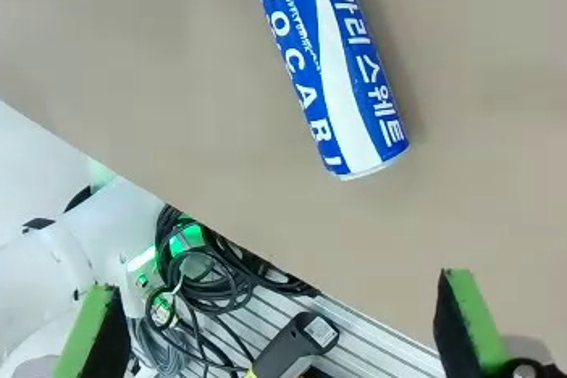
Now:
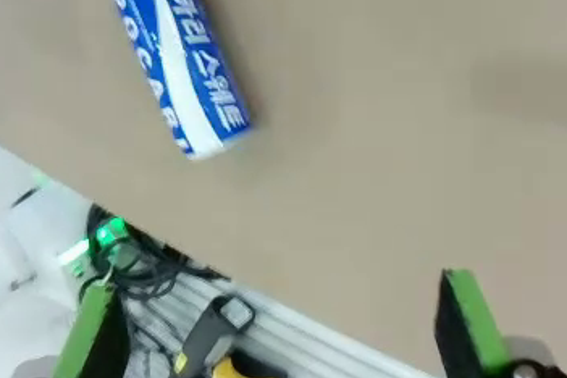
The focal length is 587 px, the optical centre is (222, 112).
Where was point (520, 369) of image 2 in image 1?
on the gripper
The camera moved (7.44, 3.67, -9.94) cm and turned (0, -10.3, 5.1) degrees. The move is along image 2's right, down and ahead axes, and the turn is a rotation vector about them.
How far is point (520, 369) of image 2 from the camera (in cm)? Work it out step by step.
Match in image 1: it moves with the camera, so can't triangulate
Estimated depth ~ 8.4 cm
